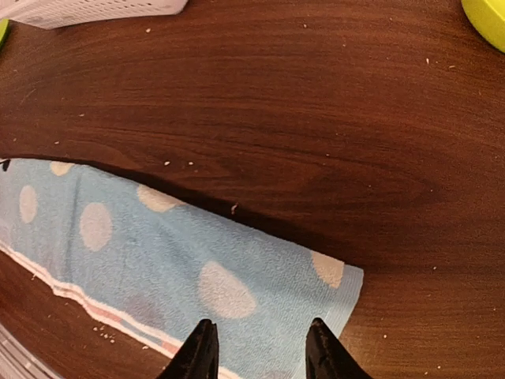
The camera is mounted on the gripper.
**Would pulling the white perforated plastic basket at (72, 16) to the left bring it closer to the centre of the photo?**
no

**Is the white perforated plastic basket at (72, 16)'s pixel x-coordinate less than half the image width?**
yes

